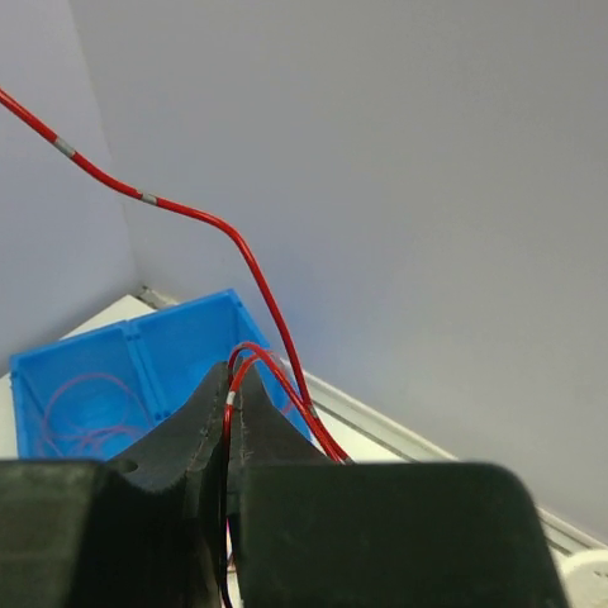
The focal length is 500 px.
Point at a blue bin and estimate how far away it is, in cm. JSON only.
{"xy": [93, 392], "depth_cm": 70.1}
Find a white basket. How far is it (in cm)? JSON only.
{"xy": [602, 579], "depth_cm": 45.4}
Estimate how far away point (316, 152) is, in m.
0.526
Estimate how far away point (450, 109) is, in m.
0.414
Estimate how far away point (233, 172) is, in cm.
62.2
